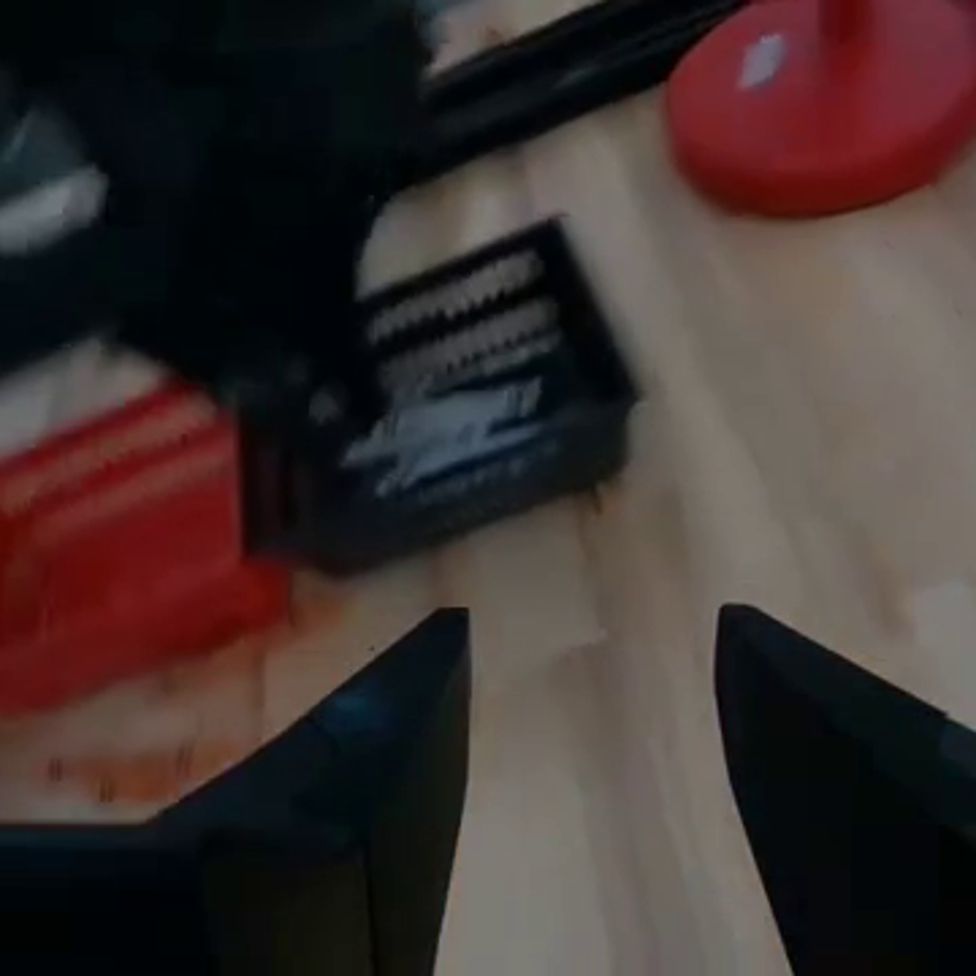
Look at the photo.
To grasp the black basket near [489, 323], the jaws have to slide left.
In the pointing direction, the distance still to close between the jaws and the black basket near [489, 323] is 29.1 centimeters.
